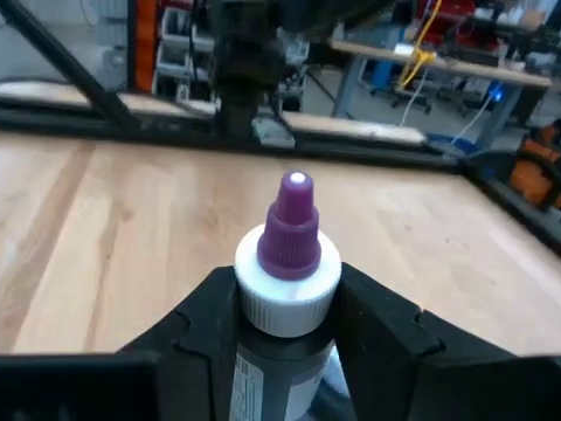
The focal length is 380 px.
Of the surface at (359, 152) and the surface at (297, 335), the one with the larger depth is the surface at (359, 152).
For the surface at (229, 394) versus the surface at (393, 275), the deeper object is the surface at (393, 275).
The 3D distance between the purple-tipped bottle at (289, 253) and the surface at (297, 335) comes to 2.2 cm.
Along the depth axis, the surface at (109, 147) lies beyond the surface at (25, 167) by 7.1 cm.
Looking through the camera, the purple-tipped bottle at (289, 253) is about 8.7 cm away.
